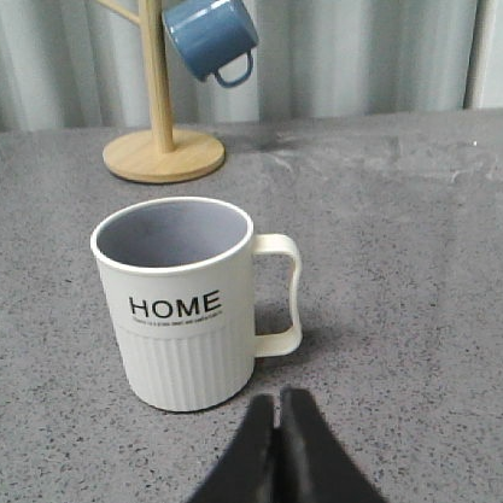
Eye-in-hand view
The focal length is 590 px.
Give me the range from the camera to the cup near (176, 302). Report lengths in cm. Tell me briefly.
Along the camera's viewing axis, the cup near (176, 302) is 28.8 centimetres out.
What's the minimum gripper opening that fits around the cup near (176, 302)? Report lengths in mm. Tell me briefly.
The cup near (176, 302) is roughly 104 millimetres across.
